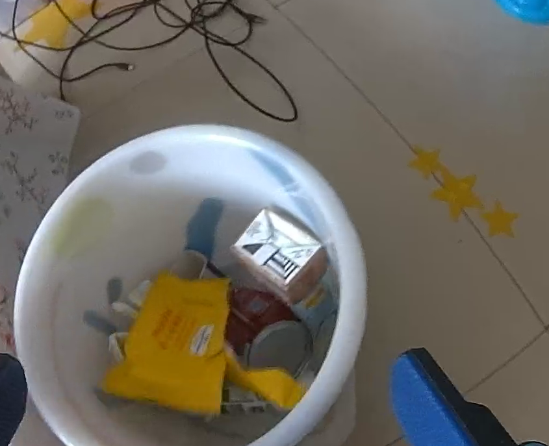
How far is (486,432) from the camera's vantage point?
0.074 metres

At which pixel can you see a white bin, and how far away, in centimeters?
(344, 332), 20.5 centimeters

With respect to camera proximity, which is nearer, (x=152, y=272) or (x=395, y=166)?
(x=152, y=272)

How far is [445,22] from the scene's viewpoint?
1.889 feet

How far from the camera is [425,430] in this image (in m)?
0.088

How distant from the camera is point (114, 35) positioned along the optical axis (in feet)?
2.163

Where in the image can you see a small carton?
(279,257)

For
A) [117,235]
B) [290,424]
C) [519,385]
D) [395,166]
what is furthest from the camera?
[395,166]

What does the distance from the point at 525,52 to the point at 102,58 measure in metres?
0.663

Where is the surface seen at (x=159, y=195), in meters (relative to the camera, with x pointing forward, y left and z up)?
(0.287, 0.077, 0.019)

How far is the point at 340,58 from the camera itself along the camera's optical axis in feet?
1.886

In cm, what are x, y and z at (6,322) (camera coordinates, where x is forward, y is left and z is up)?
(22.6, 16.0, -6.2)

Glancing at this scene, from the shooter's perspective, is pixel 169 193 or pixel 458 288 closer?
pixel 169 193

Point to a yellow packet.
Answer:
(178, 338)

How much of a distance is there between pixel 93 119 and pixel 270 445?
555 mm

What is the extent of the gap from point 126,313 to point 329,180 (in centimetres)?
30.2

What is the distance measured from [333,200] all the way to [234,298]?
130 millimetres

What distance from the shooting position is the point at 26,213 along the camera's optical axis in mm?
319

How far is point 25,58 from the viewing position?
671mm

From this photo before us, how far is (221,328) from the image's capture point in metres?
0.271
